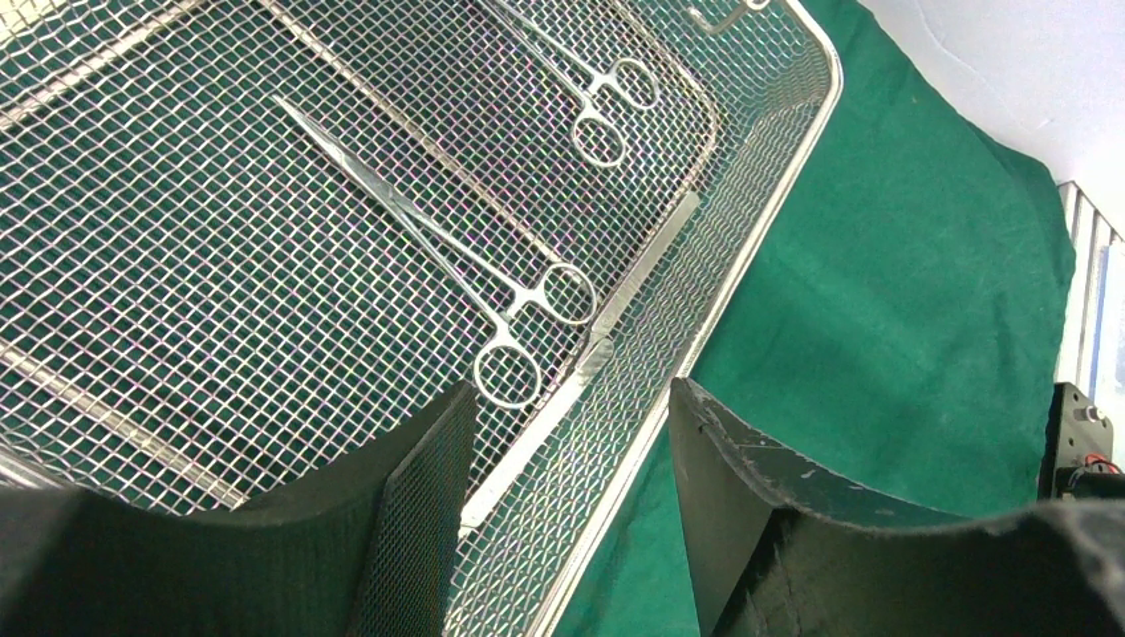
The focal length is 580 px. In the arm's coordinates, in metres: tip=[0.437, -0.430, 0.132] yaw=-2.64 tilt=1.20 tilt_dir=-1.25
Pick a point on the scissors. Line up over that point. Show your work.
Scissors: pixel (510, 392)
Spot straight below the gripper: (470, 428)
Error right in the picture: about 0.016 m
Error up in the picture: about 0.016 m
Picture right, in the arm's axes = (cos(yaw), sin(yaw)) = (cos(-2.64), sin(-2.64)) = (-0.877, -0.481)
Picture up, in the arm's axes = (-sin(yaw), cos(yaw)) = (0.481, -0.877)
Move = error right * picture right + error up * picture up = 0.016 * (-0.877, -0.481) + 0.016 * (0.481, -0.877) = (-0.006, -0.022) m
New position = tip + move = (0.437, -0.430) + (-0.006, -0.022) = (0.431, -0.452) m
Distance to move = sqrt((-0.006)^2 + (-0.022)^2) = 0.023 m
Lined up to begin with (within 0.02 m)? 0.023 >= 0.02, so no
